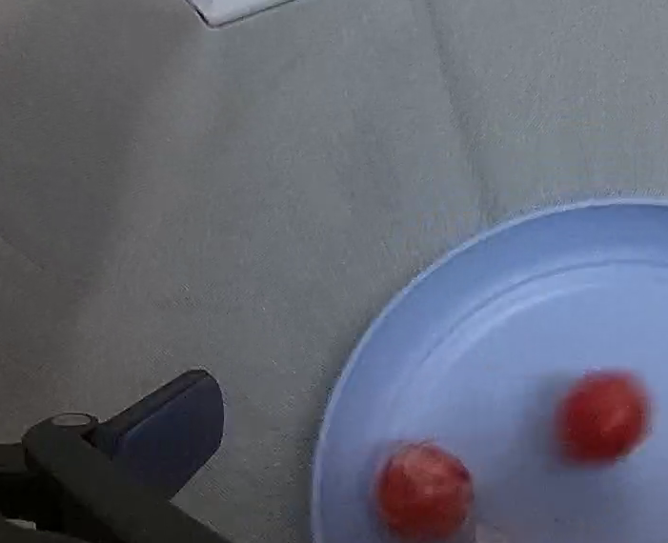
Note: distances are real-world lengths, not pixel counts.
straight-line distance the point at (616, 50) to the point at (651, 205) ... 12.0 centimetres
depth at the point at (651, 205) ... 23.6 centimetres
closer to viewer the point at (323, 19) vs the point at (50, 110) ... The point at (50, 110)
the point at (166, 514) distance from lens ... 8.0 centimetres
which farther the point at (568, 306) vs the point at (616, 50) ... The point at (616, 50)
